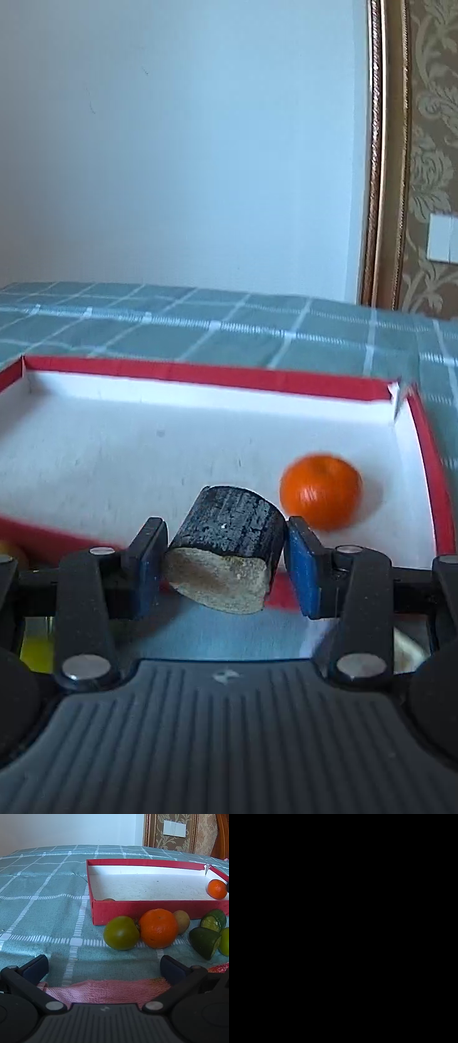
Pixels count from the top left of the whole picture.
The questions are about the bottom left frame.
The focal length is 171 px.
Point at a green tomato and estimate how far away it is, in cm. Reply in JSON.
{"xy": [121, 932], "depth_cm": 15.8}
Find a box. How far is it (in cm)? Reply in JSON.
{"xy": [151, 904], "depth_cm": 19.2}
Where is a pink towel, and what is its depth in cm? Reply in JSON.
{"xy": [109, 991], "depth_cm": 11.6}
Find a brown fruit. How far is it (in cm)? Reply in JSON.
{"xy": [182, 920], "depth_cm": 18.5}
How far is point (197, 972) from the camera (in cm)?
8.4
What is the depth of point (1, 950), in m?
0.162
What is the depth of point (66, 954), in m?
0.164
